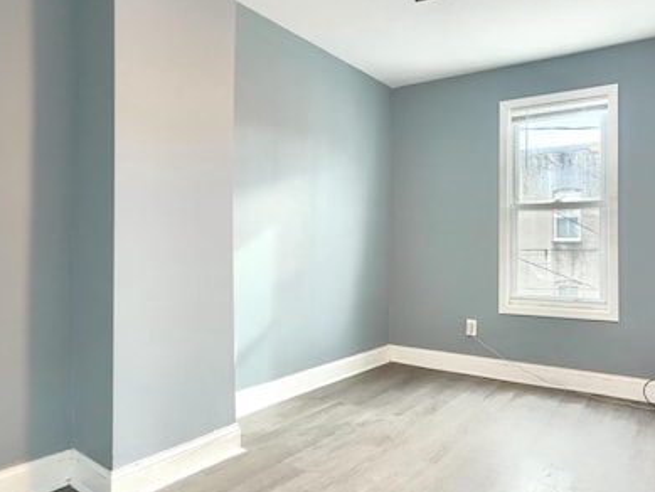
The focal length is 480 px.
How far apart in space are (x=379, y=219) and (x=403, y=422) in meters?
1.99

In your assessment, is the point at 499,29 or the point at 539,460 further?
the point at 499,29

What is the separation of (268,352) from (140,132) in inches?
69.0

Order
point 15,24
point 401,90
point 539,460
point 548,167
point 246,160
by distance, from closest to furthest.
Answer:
point 15,24 → point 539,460 → point 246,160 → point 548,167 → point 401,90

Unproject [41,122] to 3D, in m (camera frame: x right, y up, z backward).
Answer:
(-1.24, 0.54, -2.12)

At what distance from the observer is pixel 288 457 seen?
8.14 ft

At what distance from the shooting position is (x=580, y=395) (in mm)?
3506

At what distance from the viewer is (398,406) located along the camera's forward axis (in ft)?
10.7

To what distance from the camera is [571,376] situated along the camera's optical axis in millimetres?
3638

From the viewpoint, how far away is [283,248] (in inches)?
135

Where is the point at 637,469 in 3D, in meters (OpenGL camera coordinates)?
(1.52, -1.09, -2.35)

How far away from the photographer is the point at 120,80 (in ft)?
6.73

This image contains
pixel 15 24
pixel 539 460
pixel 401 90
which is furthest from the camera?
pixel 401 90

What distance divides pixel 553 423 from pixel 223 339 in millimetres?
2071

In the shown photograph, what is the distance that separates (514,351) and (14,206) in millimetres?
3526

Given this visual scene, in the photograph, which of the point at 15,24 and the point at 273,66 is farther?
the point at 273,66

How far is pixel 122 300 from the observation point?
2.04 meters

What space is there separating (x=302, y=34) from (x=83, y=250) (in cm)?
223

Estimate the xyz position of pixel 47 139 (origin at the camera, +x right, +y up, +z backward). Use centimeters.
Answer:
(-123, 47, -214)

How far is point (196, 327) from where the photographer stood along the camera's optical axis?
2.34 metres

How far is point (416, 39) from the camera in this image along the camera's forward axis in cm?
350

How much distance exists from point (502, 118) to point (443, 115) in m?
0.53

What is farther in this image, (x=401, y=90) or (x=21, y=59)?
(x=401, y=90)
